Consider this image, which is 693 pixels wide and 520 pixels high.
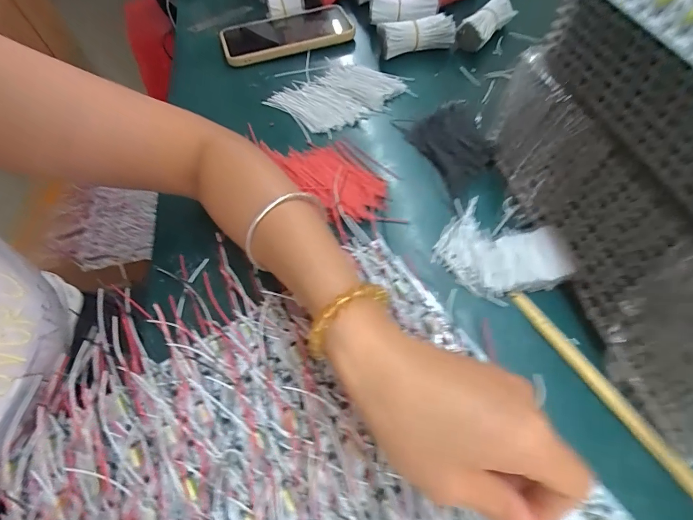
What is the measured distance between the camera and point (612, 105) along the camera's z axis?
25.0 cm

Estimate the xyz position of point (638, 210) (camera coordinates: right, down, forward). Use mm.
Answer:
(187, -32, 231)

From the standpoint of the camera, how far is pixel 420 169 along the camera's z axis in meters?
0.34

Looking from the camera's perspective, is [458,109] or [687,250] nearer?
[687,250]

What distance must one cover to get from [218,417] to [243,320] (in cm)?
6.6

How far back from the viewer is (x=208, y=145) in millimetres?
263

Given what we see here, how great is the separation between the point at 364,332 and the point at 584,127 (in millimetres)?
224

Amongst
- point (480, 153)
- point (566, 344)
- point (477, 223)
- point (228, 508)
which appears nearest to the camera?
point (228, 508)

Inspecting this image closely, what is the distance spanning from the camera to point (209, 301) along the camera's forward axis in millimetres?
272

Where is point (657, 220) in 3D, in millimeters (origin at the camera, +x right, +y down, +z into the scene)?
(190, -24, 220)

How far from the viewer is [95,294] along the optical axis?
26.1cm

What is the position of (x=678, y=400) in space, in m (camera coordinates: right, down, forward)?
(0.198, 0.084, 0.215)

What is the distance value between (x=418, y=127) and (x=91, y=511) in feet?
1.29

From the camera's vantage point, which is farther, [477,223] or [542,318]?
[477,223]

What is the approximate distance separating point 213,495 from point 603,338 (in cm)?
27.4

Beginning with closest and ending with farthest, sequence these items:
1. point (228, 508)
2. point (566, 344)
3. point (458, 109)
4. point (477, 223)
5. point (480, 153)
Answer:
point (228, 508) < point (566, 344) < point (477, 223) < point (480, 153) < point (458, 109)

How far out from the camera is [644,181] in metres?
0.23

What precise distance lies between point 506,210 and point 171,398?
0.28 m

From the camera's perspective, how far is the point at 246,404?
22.9 centimetres

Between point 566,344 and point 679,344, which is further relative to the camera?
point 566,344

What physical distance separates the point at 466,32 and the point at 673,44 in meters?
0.28

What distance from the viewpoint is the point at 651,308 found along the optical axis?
0.748 ft

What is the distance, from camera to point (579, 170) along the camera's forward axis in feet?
0.90
